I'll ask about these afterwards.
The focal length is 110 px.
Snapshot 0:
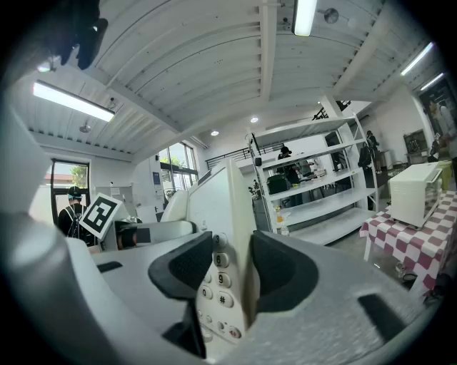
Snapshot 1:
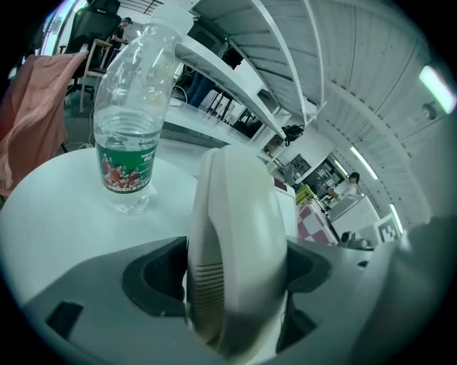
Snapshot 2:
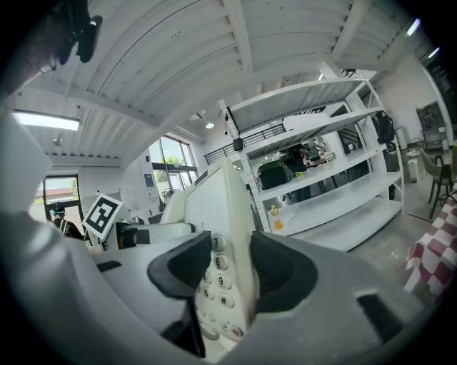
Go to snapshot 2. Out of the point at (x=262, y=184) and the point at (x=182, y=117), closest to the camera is the point at (x=262, y=184).
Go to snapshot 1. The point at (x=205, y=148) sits 1.5 m from the camera.
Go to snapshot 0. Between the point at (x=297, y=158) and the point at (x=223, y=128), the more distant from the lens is the point at (x=223, y=128).
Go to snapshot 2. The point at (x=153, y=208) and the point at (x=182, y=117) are 3.0 m apart.
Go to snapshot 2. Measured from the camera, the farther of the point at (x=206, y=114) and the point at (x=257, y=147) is the point at (x=206, y=114).
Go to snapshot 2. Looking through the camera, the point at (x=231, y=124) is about 0.9 m away.
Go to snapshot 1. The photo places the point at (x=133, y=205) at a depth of 0.1 m.
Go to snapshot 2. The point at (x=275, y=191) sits 0.8 m from the camera.
